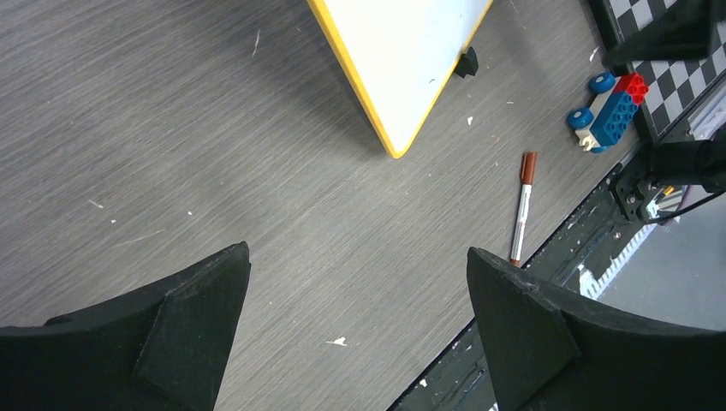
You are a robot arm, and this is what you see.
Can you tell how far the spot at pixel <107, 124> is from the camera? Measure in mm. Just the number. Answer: 285
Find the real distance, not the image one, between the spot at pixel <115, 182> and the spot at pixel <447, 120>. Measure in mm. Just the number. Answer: 322
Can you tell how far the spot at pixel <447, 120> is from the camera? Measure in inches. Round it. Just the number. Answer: 16
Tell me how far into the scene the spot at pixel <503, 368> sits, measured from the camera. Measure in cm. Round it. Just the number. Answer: 11
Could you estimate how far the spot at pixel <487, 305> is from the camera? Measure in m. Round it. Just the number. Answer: 0.12
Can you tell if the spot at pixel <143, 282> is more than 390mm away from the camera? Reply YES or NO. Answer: NO
